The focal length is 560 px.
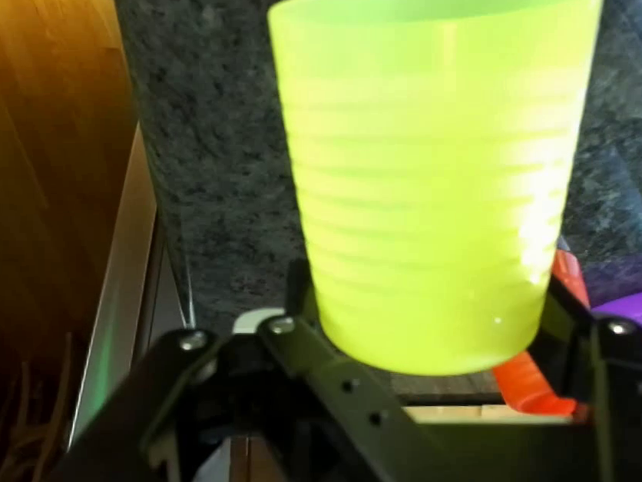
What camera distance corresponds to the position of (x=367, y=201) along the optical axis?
114 millimetres

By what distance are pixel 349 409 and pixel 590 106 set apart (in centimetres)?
22.7

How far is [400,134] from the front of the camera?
104mm

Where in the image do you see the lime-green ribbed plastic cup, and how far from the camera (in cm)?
[435,184], 10.8 cm

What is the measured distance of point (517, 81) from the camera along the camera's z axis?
99mm

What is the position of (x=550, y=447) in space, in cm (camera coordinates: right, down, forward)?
(3.7, 3.3, 9.1)

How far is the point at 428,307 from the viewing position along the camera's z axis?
12.2cm

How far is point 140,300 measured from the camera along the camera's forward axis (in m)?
0.76

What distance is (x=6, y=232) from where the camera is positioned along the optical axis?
178.0 cm

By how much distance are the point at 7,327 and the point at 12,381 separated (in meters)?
0.57

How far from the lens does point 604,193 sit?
0.31m

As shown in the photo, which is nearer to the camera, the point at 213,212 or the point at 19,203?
the point at 213,212

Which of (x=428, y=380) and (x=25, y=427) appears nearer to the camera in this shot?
(x=428, y=380)

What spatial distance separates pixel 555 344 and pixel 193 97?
17.9 centimetres

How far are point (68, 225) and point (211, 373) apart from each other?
1.83m

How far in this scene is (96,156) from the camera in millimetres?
1524

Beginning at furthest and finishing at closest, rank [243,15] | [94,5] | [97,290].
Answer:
[97,290], [94,5], [243,15]

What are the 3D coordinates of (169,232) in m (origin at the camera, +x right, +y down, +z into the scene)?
(-0.088, -0.005, 0.327)
